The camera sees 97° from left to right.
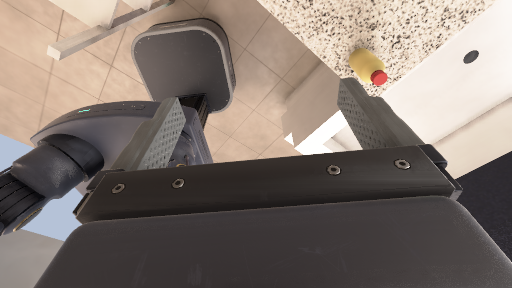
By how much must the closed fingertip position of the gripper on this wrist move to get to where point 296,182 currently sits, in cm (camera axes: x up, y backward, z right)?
(-4.3, 9.2, 1.1)

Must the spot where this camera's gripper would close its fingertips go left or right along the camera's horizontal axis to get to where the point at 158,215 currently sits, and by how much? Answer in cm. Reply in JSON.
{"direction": "left", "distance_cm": 3.1}

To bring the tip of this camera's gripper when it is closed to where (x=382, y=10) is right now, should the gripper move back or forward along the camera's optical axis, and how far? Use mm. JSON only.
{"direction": "forward", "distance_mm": 335}

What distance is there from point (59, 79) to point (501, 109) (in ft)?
8.999

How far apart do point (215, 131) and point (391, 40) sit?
1371 millimetres

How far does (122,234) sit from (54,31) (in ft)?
5.928

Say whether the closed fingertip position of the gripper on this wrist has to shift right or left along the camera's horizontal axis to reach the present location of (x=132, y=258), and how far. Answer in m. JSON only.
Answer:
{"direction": "left", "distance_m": 0.032}

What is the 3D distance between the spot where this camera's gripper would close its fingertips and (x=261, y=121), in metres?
1.527

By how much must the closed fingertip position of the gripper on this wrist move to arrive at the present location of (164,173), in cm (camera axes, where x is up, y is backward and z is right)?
(-4.1, 8.2, -3.4)

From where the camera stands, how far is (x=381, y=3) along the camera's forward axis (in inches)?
19.21

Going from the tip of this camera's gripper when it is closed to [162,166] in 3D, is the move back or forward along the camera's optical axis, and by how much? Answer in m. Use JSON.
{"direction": "back", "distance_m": 0.035}

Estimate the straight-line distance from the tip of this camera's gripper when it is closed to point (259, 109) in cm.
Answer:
147.2

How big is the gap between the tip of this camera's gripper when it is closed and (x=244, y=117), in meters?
1.511

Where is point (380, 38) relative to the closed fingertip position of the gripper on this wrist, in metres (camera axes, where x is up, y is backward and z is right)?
(0.217, -0.371, 0.291)

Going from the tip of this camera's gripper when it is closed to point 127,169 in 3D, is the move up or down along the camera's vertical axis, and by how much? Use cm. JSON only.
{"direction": "down", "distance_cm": 4.2}

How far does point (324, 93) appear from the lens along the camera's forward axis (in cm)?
119.4

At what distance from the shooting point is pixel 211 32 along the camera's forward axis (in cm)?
107.1

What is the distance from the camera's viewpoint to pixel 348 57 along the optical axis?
0.560m

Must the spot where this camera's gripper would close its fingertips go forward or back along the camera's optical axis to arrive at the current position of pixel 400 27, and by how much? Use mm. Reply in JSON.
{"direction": "forward", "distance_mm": 356}

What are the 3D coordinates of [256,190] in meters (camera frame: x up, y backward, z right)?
(-0.014, -0.069, 0.000)
